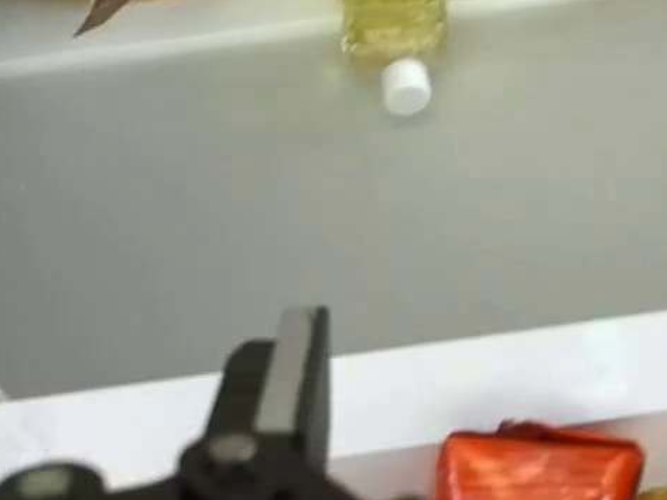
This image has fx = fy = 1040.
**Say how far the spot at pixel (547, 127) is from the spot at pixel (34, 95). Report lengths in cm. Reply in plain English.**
Close to 37.5 cm.

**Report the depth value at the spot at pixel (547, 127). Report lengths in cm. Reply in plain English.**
The depth is 72.6 cm.

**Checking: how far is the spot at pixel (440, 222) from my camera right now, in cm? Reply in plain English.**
I'd estimate 69.3 cm.

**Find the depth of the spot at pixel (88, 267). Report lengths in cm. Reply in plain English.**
I'd estimate 69.7 cm.

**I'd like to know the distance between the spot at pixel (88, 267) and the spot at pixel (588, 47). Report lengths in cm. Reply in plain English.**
Somewhere around 39.2 cm.

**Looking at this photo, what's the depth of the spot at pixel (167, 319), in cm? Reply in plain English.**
Maybe 67.0 cm.

